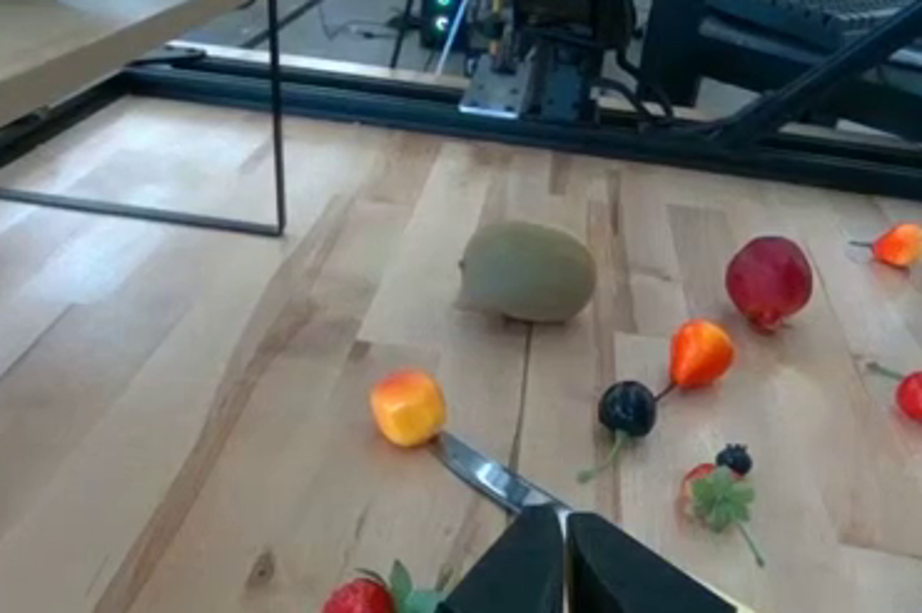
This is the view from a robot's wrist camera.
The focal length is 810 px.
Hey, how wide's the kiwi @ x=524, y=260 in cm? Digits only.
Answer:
7.0
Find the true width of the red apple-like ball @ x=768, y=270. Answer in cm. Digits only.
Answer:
4.6
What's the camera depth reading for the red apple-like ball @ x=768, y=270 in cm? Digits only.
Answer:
44.0
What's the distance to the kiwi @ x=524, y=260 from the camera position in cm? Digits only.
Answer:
41.4
